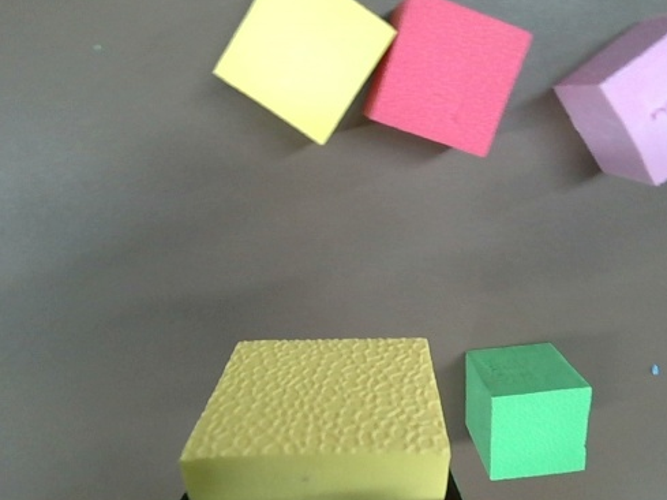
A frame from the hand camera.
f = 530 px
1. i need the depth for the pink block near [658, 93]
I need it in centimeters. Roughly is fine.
25
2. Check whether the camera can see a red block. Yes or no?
Yes
